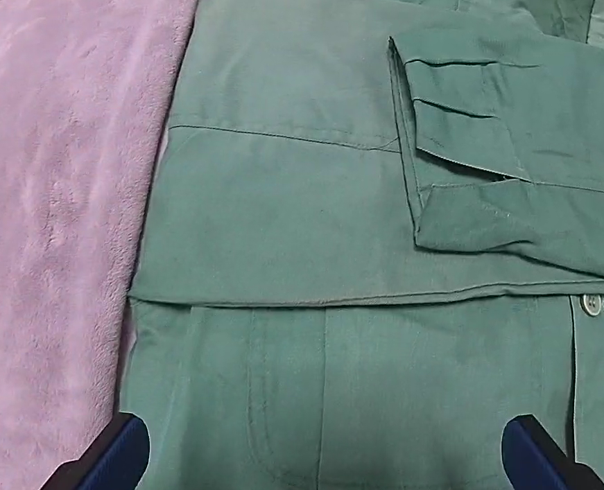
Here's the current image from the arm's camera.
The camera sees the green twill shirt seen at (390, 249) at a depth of 19.4cm.
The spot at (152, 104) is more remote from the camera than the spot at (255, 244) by 3.3cm.
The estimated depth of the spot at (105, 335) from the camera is 18.5cm.
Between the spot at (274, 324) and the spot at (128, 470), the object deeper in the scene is the spot at (274, 324).
